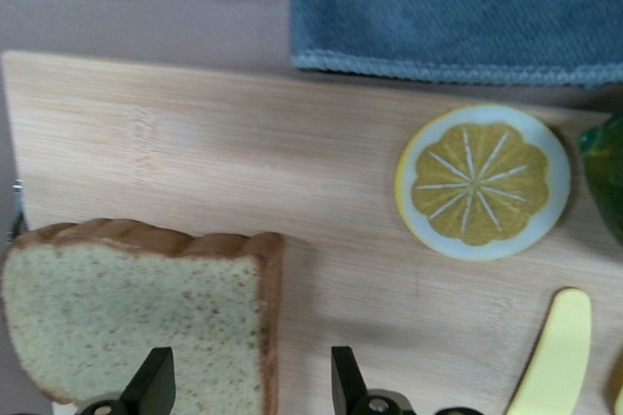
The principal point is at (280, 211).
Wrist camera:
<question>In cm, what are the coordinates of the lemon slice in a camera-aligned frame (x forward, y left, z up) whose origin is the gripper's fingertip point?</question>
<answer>(-1.4, -8.4, 7.0)</answer>
